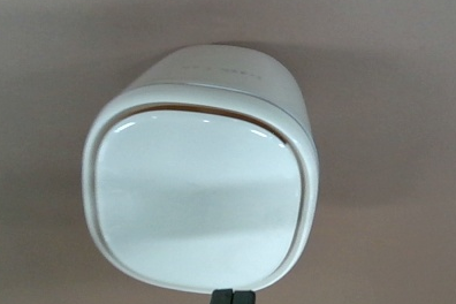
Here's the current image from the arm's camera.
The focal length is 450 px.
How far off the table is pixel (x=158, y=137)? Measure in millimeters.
133

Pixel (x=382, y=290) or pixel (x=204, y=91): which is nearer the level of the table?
pixel (x=382, y=290)

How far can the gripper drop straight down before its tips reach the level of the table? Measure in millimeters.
227

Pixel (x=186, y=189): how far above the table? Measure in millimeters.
134

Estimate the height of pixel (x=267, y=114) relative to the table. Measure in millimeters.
128

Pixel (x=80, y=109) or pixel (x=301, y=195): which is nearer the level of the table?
pixel (x=80, y=109)

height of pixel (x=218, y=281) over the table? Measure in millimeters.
135

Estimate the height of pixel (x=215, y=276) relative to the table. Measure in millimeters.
135

